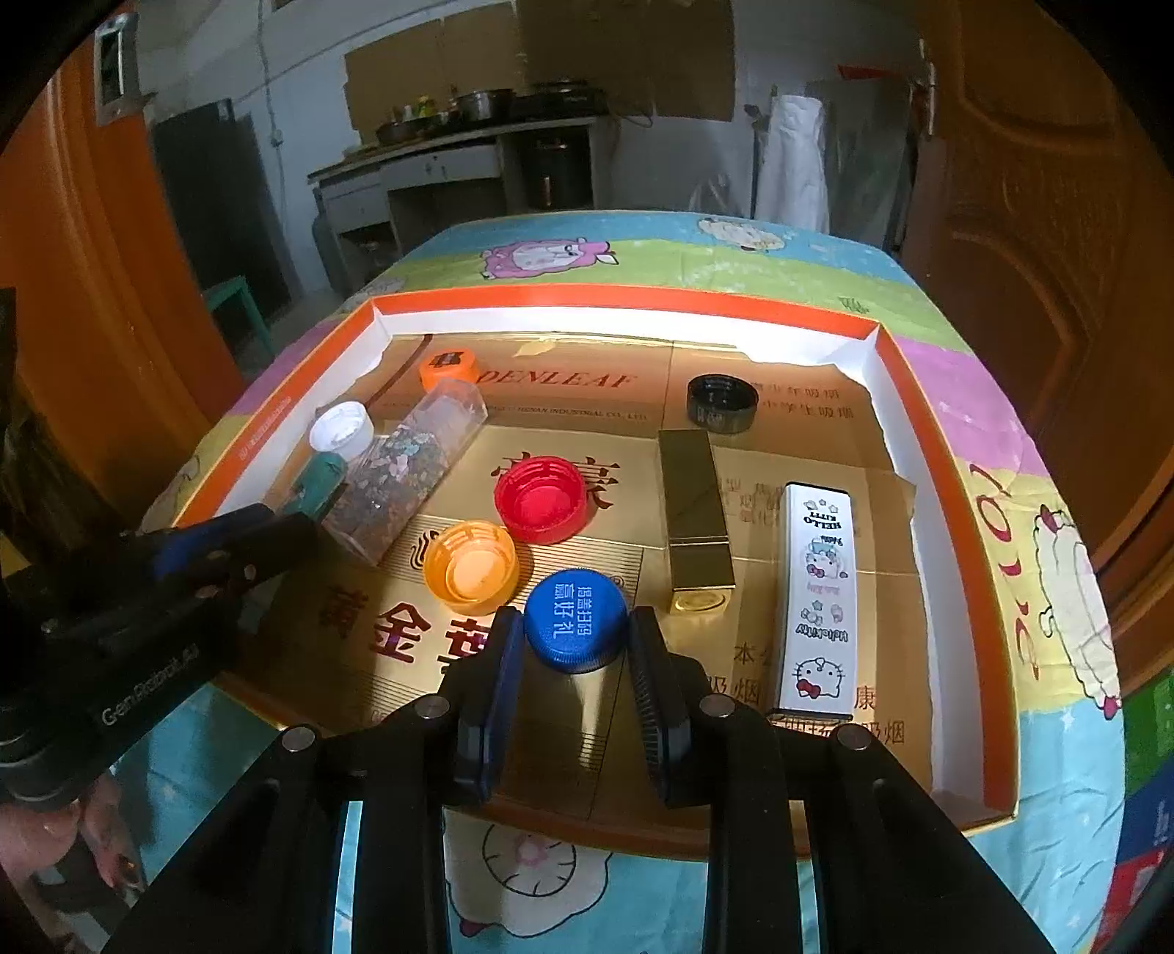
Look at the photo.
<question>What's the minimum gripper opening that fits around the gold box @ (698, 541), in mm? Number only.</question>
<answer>18</answer>
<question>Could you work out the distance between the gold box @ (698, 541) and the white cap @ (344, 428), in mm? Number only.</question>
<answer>158</answer>
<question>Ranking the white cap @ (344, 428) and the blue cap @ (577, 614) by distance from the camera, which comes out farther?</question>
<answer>white cap</answer>
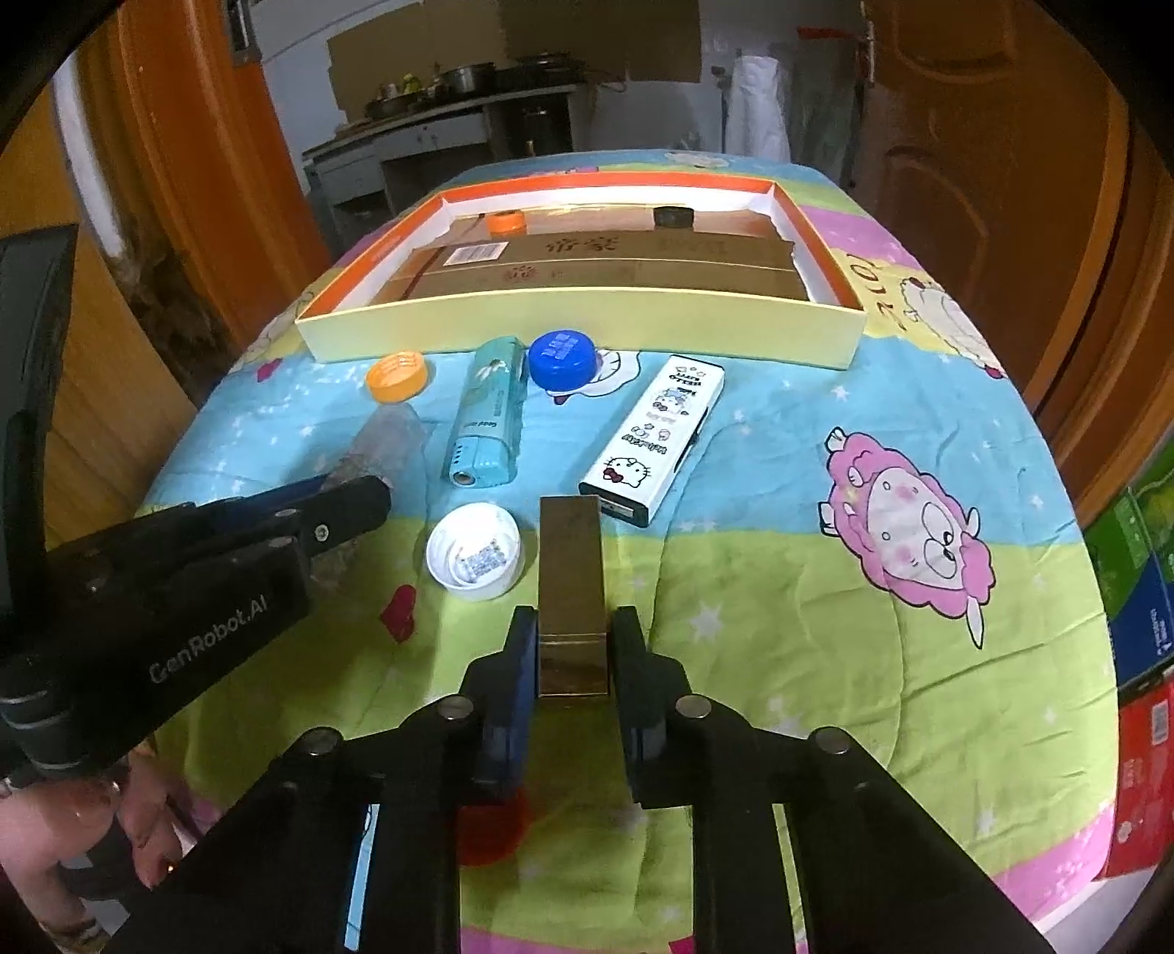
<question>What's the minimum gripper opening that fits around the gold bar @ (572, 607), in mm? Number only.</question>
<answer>18</answer>
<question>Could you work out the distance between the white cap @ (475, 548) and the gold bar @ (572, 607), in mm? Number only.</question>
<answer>41</answer>
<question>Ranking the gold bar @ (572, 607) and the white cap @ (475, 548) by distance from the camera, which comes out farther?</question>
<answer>white cap</answer>
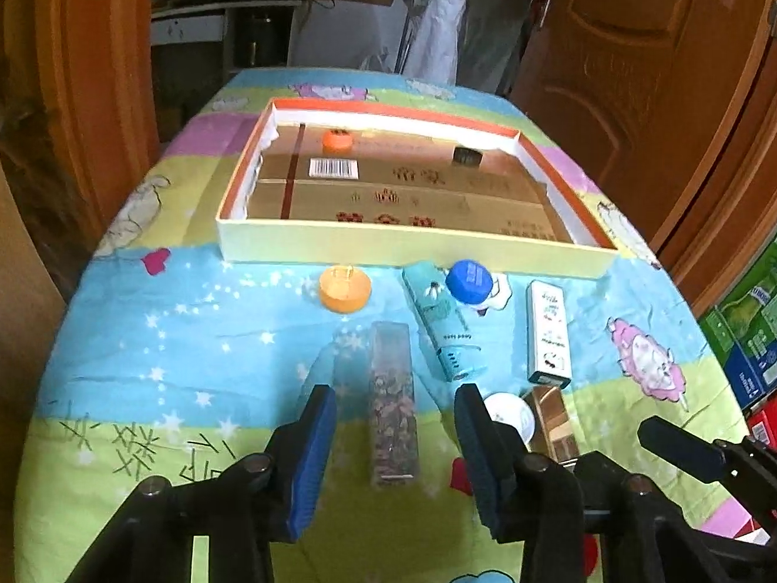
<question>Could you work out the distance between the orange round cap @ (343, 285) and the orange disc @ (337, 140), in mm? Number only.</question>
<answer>191</answer>
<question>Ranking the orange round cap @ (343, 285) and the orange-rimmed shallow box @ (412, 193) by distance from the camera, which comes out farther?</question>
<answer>orange-rimmed shallow box</answer>
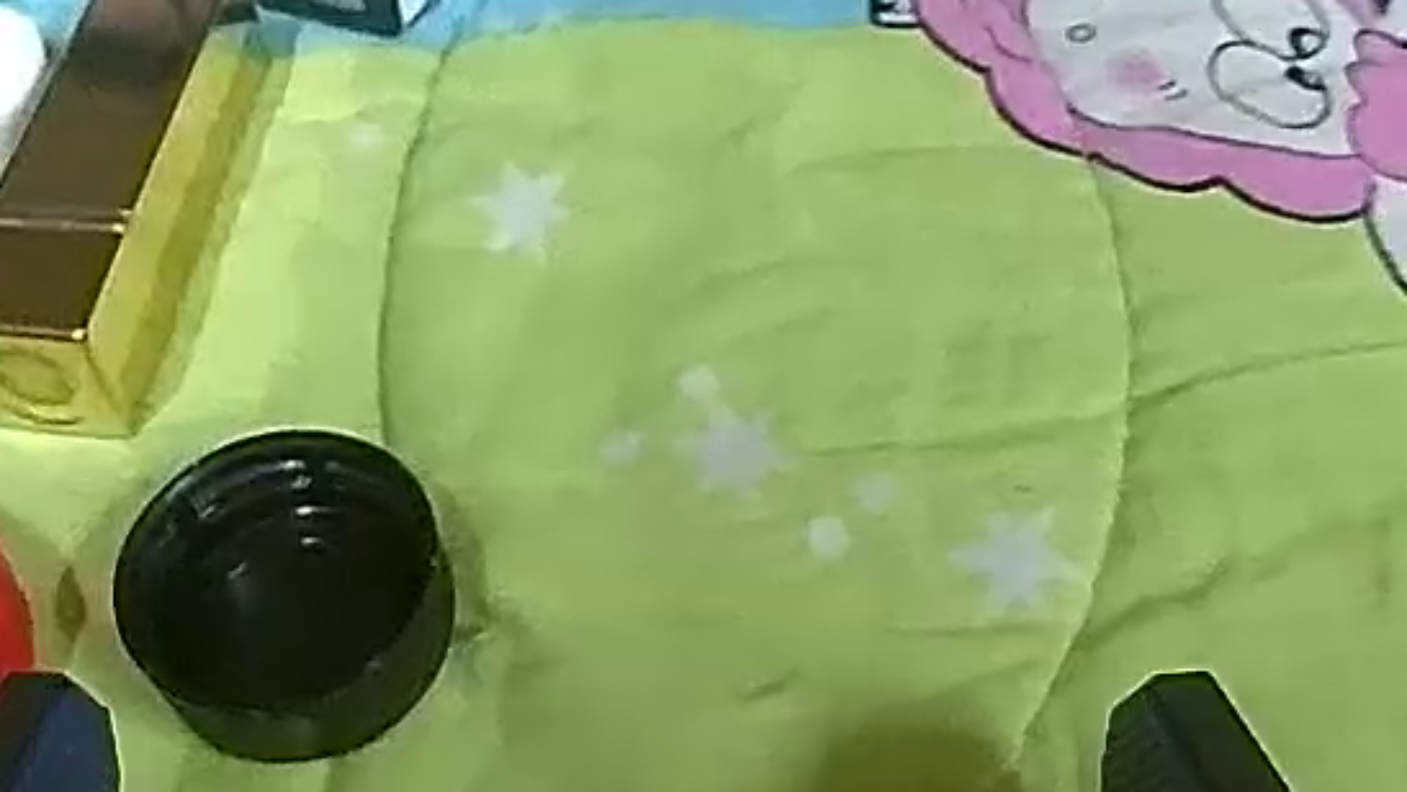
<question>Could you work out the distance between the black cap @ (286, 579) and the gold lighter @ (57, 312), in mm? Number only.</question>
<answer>38</answer>
